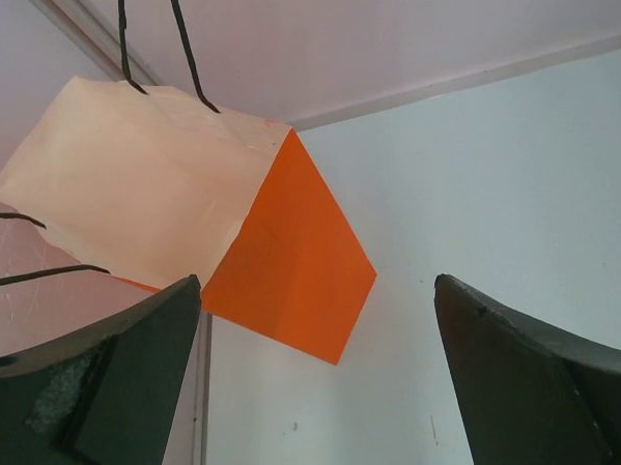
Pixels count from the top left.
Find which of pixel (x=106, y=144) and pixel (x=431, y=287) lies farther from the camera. Pixel (x=431, y=287).
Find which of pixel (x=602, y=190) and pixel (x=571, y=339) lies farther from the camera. Pixel (x=602, y=190).
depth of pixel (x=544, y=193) 42.3 cm.
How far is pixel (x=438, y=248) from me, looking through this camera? 43.9 cm.
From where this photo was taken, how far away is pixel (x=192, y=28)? 44.8 cm.
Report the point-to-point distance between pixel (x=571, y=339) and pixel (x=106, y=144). 36.5 cm.
